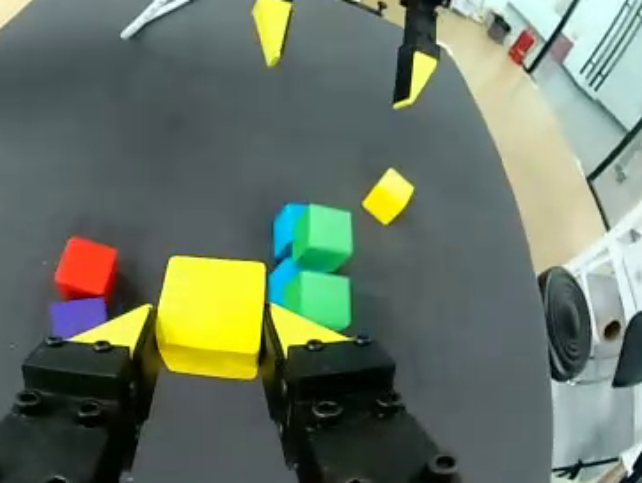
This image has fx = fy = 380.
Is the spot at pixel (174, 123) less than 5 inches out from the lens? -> no
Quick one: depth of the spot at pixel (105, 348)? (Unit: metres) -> ~0.072 metres
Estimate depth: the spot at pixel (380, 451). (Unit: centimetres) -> ~6.0 centimetres
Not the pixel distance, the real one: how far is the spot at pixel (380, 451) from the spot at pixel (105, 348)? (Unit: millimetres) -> ~61 millimetres
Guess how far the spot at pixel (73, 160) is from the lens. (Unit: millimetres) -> ~232 millimetres
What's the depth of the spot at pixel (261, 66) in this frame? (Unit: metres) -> ~0.379 metres
